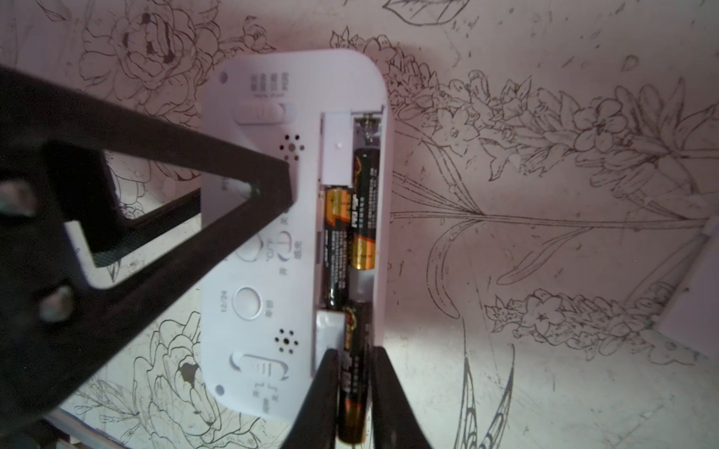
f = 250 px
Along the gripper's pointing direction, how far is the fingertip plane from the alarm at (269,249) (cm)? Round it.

About 2cm

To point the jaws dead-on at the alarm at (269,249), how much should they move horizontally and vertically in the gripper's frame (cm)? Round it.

Left 3cm; up 3cm

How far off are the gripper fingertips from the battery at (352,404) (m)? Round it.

About 0.01m

